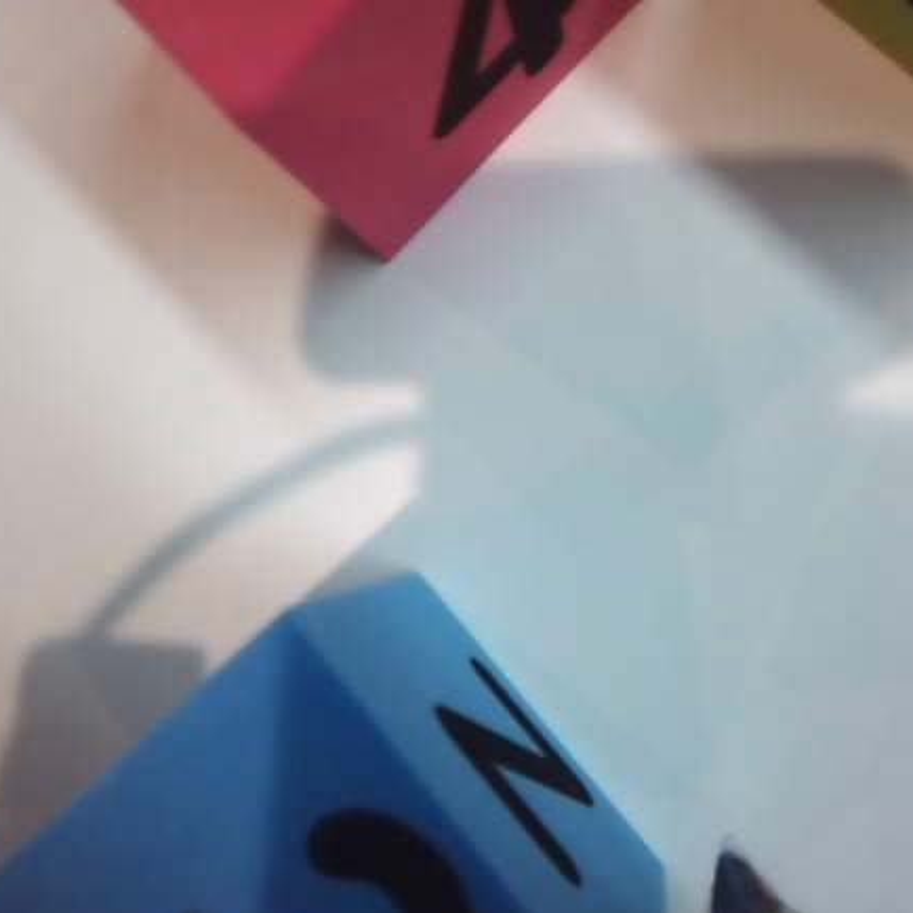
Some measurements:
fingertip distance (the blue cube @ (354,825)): 1.7 cm
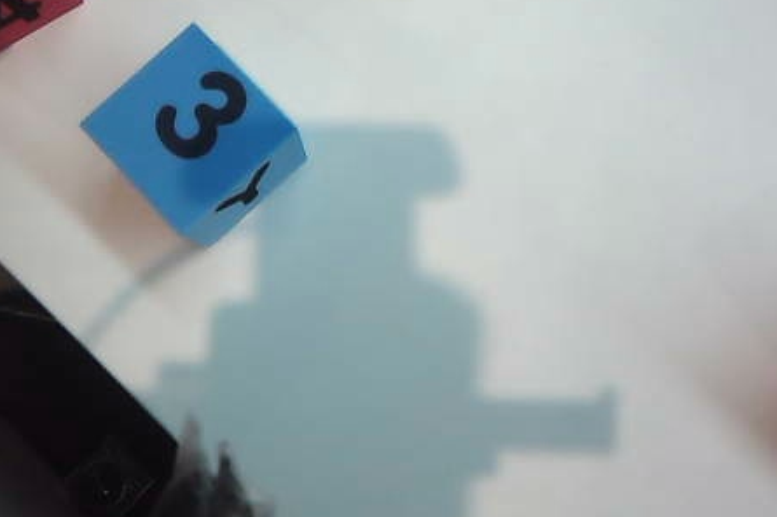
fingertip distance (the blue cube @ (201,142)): 16.2 cm
